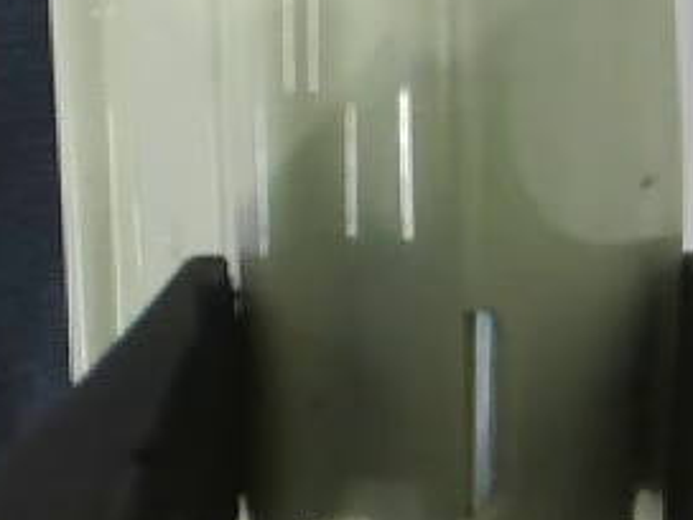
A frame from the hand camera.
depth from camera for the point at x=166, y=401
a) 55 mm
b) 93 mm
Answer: b
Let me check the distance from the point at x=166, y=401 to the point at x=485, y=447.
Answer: 23 mm
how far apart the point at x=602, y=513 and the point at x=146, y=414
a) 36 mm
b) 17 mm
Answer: a
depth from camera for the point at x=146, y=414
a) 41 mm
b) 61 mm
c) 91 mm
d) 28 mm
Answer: c
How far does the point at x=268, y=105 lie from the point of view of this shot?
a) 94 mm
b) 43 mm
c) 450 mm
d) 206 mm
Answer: a
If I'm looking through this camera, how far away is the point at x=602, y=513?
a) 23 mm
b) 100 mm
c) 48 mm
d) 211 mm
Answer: b
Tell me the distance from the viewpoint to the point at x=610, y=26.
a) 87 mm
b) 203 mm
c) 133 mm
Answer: a
